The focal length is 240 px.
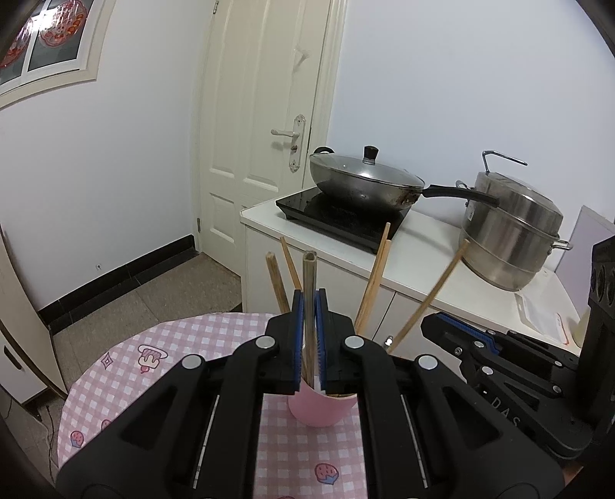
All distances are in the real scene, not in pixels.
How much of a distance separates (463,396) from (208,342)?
1.165 ft

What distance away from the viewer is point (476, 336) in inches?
4.45

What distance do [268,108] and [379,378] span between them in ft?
3.751

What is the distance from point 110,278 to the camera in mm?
1126

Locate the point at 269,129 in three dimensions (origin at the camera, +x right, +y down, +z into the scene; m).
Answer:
(-0.186, -0.499, 1.023)

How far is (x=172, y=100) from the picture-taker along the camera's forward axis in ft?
3.639

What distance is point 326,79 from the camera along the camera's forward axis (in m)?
0.792

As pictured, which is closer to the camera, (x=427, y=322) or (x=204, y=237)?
(x=427, y=322)

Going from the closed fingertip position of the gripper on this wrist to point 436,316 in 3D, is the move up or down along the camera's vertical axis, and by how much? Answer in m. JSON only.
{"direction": "down", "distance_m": 0.020}

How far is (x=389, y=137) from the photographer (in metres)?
0.771

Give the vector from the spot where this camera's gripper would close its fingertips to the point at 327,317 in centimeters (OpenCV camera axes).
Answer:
(0.8, -0.1, -3.6)

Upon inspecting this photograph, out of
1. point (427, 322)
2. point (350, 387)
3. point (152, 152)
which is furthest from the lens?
point (152, 152)

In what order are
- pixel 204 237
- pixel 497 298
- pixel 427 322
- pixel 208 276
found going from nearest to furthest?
pixel 427 322 → pixel 497 298 → pixel 208 276 → pixel 204 237

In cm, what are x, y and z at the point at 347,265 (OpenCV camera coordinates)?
(7.3, 5.5, 45.7)

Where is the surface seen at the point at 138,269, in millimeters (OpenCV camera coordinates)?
(-1178, 224, 1317)

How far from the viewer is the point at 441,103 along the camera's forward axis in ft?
2.050

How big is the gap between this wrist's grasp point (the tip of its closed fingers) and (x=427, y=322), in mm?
86

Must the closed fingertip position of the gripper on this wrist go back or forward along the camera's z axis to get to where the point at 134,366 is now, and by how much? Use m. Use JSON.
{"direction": "forward", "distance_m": 0.106}

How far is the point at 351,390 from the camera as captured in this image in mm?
67

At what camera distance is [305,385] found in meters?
0.185

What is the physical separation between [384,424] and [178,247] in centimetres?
184.3

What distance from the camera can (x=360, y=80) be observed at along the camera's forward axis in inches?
29.01

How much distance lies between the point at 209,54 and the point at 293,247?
1377mm

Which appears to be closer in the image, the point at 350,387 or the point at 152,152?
the point at 350,387

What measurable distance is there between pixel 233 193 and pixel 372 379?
134.8 cm

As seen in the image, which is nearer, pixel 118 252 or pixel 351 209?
pixel 351 209

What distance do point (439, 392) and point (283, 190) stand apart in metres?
1.096
